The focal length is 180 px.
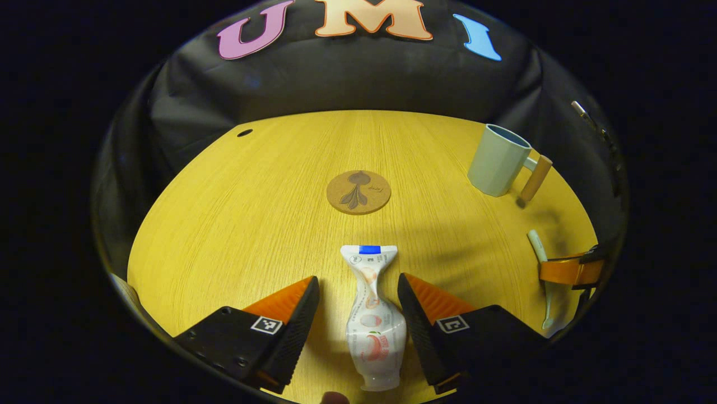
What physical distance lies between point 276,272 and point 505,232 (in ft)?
0.90

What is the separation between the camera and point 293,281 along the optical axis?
144 mm

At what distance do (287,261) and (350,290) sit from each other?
0.07 m

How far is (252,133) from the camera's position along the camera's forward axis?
0.41 meters

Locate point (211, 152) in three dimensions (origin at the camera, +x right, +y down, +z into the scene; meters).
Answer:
(-0.412, -0.169, 0.354)

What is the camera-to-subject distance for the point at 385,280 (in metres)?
0.15

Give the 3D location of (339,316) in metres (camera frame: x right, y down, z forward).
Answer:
(-0.016, 0.103, 0.122)

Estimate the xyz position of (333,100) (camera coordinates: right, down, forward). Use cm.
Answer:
(-8.0, -37.1, 46.0)

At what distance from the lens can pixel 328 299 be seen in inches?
5.24

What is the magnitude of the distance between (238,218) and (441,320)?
0.24m

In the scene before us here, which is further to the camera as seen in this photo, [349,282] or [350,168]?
[350,168]

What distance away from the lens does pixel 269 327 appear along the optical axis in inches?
2.40

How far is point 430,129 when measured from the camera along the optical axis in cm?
38.7

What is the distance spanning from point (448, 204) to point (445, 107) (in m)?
0.46

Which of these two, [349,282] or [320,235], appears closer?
[349,282]

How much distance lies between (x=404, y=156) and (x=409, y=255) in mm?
196

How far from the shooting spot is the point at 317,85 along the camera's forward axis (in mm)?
411

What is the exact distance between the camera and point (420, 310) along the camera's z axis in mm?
85

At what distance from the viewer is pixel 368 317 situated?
103mm

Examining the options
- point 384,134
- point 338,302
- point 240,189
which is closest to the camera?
point 338,302

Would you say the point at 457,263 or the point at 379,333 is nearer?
the point at 379,333

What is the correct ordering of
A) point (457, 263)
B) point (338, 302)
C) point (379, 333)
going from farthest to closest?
point (457, 263) > point (338, 302) > point (379, 333)

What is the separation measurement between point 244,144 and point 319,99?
0.28 metres
